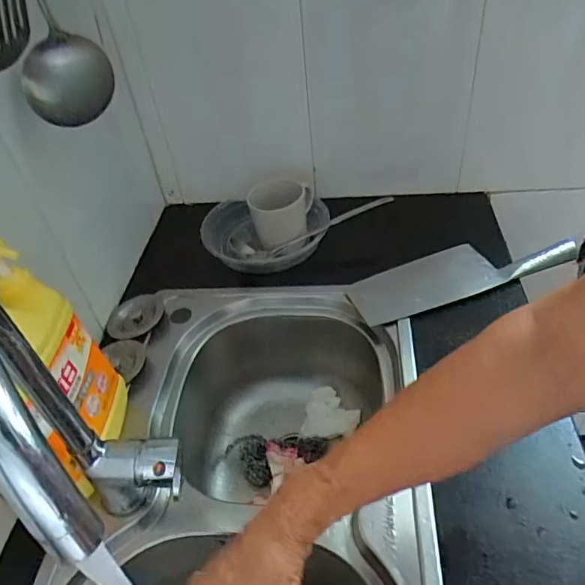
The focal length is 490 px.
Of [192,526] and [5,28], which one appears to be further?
[192,526]

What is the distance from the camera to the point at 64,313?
47.7cm

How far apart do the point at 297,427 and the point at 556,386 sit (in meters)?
0.524

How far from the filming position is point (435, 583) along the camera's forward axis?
426mm

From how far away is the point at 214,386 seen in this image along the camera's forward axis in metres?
0.789

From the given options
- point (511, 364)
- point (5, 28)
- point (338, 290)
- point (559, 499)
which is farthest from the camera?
point (338, 290)

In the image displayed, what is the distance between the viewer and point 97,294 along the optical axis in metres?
0.927

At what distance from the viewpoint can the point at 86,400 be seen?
1.616ft

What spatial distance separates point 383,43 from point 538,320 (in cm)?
93.9

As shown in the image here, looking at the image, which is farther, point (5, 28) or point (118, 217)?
point (118, 217)

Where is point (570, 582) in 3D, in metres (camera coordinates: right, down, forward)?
(0.240, 0.250, 0.423)

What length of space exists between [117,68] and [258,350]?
0.484 meters

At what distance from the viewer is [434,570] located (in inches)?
17.06

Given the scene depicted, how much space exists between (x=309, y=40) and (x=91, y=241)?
59.2 centimetres

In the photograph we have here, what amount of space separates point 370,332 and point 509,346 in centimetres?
33.9

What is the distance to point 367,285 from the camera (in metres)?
0.702

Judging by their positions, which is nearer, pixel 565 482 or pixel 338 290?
pixel 565 482

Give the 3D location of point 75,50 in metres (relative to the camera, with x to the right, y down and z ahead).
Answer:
(-0.209, -0.232, 0.471)

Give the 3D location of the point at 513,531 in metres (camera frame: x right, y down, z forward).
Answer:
(0.206, 0.222, 0.456)

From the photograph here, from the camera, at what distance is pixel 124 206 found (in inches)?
34.80

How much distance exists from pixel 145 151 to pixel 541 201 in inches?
27.73

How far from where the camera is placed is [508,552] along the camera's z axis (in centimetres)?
44.5

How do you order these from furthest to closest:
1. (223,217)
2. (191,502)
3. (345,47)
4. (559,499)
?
(345,47)
(223,217)
(191,502)
(559,499)
